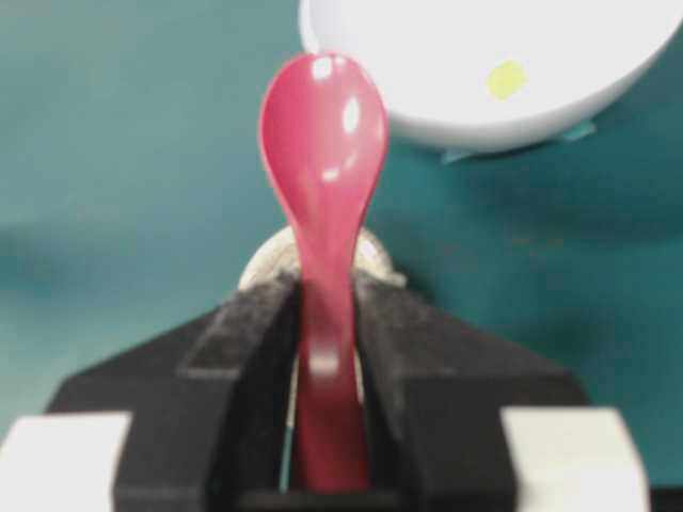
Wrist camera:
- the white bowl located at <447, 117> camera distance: 9 in.
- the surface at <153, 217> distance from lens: 13 in.
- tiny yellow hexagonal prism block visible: 1.
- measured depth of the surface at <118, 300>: 13 in.
